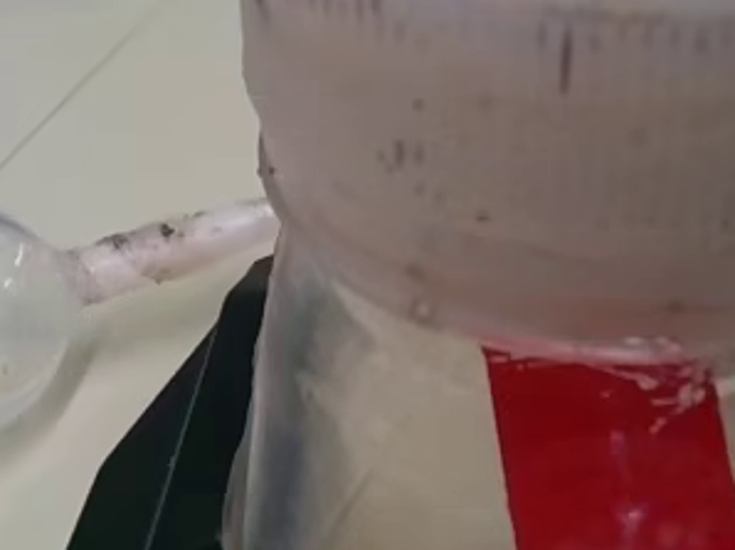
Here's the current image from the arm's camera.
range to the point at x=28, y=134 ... 0.465 m
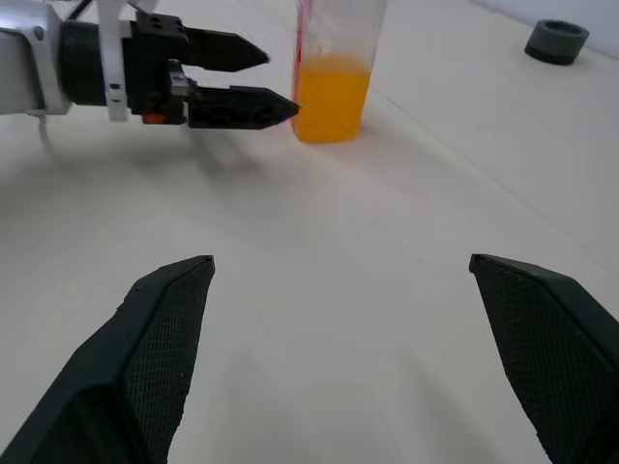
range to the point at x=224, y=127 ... 0.253 m
